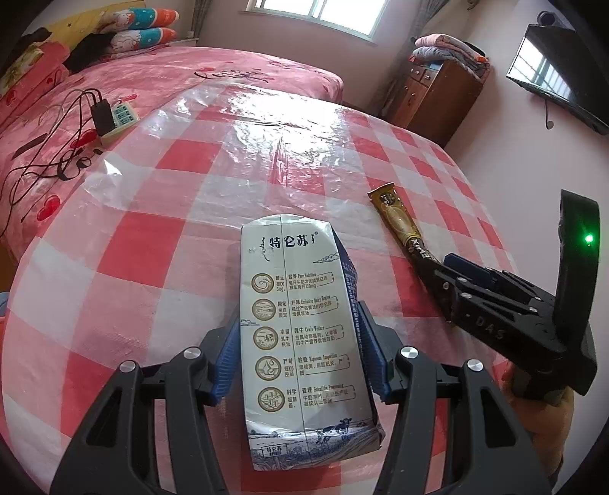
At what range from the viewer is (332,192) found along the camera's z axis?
0.223 m

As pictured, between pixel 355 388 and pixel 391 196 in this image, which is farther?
pixel 391 196

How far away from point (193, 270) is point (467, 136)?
1548 mm

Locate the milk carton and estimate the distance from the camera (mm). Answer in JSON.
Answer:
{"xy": [305, 343], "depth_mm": 96}

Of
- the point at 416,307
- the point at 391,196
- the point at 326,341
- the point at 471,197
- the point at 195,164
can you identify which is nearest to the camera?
the point at 326,341

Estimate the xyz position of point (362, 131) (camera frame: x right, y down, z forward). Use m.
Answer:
(0.104, -0.198, 0.351)

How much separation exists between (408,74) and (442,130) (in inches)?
31.42

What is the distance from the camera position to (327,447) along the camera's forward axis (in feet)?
0.217

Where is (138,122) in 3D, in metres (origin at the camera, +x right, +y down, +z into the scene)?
(-0.199, -0.155, 0.203)

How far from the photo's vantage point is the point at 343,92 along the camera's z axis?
2.080 m

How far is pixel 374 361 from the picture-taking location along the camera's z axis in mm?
80

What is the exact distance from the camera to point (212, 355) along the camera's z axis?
0.253 ft

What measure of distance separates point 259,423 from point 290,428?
12 millimetres

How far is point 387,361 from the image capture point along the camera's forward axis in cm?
7.4

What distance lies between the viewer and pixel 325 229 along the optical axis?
0.134 meters

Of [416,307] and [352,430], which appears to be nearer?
[352,430]

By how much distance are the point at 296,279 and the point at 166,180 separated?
150 millimetres

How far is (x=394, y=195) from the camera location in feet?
0.746

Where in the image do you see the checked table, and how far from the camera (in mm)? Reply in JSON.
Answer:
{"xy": [152, 236], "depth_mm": 141}
